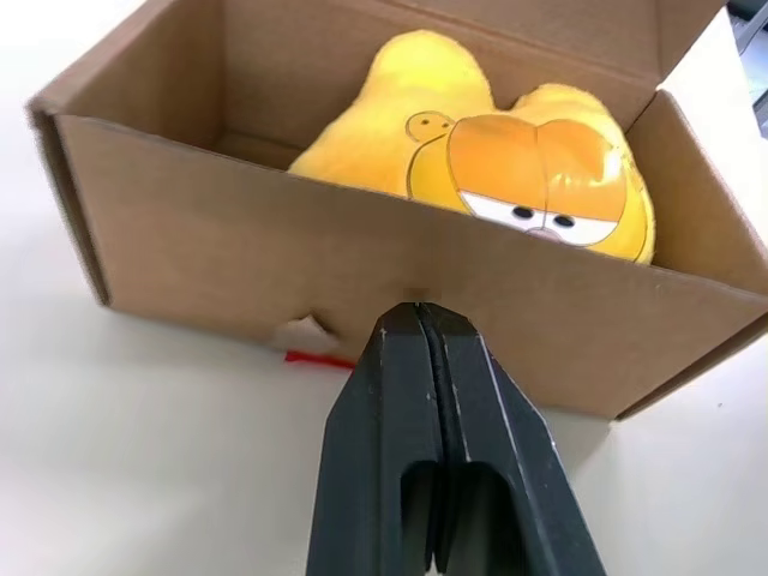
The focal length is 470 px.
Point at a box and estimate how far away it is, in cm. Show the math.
Position in the image: (211, 264)
Edge pixels: (63, 208), (738, 208)
Size in the image = 738 − 63 = 675 px
Actual size ≈ 15.5 cm
Distance = focal length × actual size / size in the image = 470 × 15.5 / 675 = 10.8 cm
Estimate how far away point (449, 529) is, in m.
0.062
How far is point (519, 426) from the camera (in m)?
0.061
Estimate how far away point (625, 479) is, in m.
0.129
